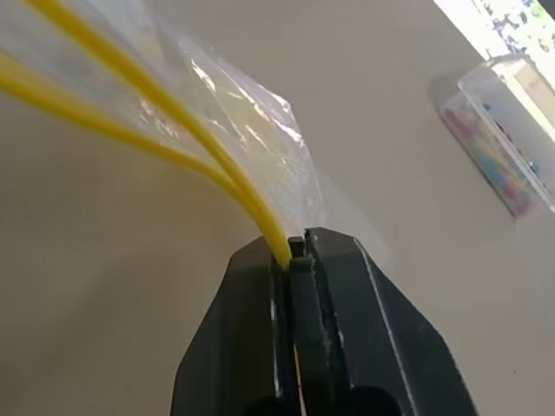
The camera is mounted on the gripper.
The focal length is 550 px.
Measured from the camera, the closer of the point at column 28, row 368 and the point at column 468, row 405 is the point at column 468, row 405.
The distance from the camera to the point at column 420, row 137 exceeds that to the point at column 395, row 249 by 0.093 metres.
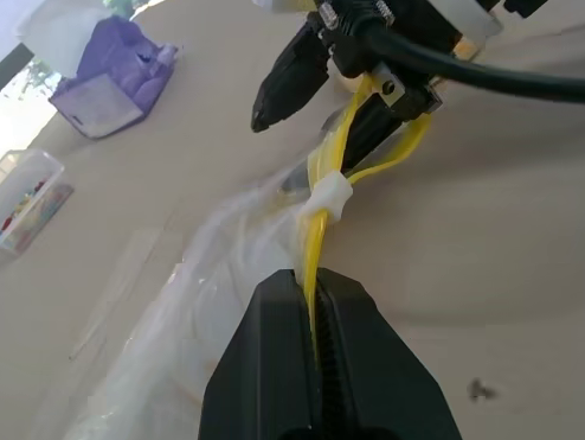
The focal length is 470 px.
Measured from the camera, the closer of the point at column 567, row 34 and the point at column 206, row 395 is the point at column 206, row 395.
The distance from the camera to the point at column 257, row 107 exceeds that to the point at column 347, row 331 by 0.181 metres.
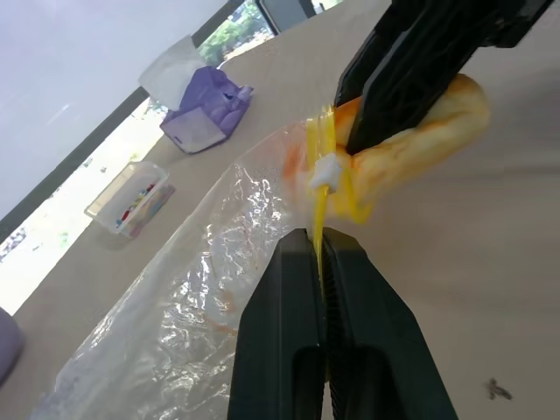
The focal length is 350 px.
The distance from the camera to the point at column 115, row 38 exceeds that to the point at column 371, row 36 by 0.577 metres.
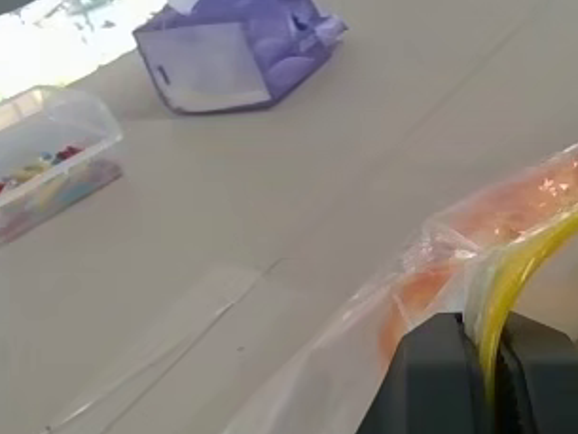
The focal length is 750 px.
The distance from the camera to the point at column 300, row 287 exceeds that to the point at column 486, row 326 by 0.223 metres.
